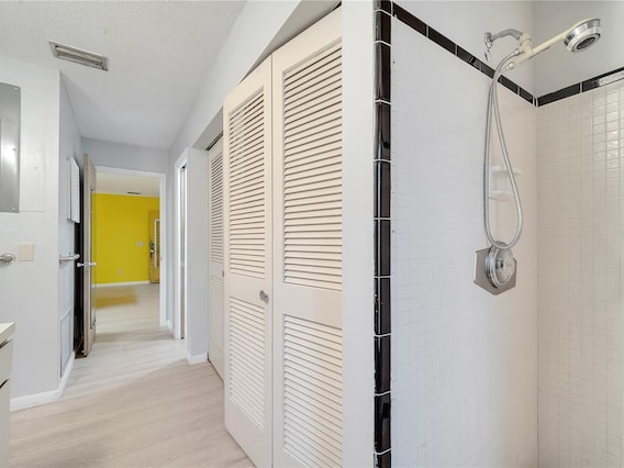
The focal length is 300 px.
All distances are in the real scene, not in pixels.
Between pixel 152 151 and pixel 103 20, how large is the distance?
2.49m

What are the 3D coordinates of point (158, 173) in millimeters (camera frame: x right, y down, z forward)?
(-2062, -820, 4023)

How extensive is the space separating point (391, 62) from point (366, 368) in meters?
0.83

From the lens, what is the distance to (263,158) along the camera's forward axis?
1408 millimetres

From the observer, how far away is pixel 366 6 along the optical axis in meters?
0.82

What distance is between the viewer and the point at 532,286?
1.36m

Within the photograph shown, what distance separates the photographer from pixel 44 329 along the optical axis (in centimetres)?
212

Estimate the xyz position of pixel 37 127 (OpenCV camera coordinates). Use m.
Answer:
(-1.94, -0.75, 2.11)

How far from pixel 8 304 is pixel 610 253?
336 cm

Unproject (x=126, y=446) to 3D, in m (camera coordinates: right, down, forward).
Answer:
(-1.02, 1.17, 1.65)

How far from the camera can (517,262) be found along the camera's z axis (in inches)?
50.2

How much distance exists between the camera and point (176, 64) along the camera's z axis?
215 cm

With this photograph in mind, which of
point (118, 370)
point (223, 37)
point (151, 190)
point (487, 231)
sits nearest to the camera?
point (487, 231)

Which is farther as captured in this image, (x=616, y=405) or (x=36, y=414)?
(x=36, y=414)

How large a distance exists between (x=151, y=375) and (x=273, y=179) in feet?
7.37

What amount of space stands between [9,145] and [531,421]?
340 cm

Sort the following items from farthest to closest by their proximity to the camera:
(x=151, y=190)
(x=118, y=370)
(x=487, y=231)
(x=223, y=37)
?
(x=151, y=190)
(x=118, y=370)
(x=223, y=37)
(x=487, y=231)

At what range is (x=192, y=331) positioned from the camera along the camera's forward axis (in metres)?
2.82

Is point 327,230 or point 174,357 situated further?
point 174,357

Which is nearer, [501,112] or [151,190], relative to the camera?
[501,112]

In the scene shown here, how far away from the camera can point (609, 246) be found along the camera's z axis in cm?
120

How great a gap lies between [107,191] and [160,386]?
658 centimetres

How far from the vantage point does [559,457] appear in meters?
1.31
